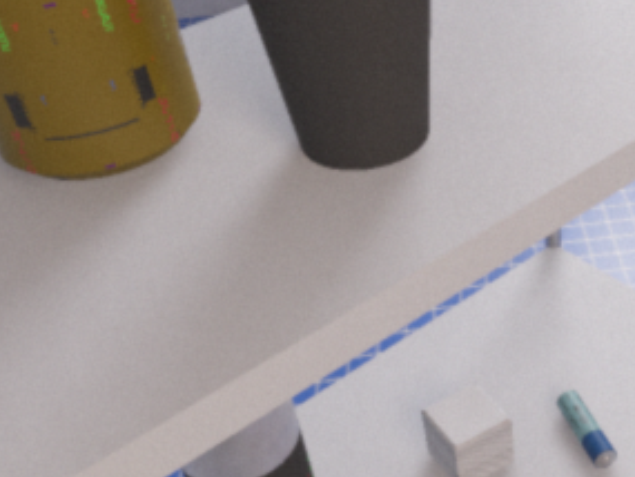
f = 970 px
<question>What's the spatial distance between the block seen at (x=469, y=435) and the surface at (x=453, y=359)? Tell me briefly.</question>
<answer>Approximately 103 millimetres.</answer>
<question>What's the spatial distance between the battery seen at (x=587, y=429) and the surface at (x=226, y=284)? Tell me briefly.</question>
<answer>Approximately 289 millimetres.</answer>
<question>What's the spatial distance between the surface at (x=562, y=446) and the surface at (x=524, y=295)? Tell me briefly.</question>
<answer>Approximately 135 millimetres.</answer>
<question>What's the spatial distance between the surface at (x=567, y=244) and the surface at (x=587, y=391)? Tell me briefly.</question>
<answer>Approximately 169 millimetres.</answer>
<question>Tell me the distance from the viewpoint to the battery seen at (x=587, y=429). Answer in a sentence.</question>
<answer>Its depth is about 507 millimetres.</answer>
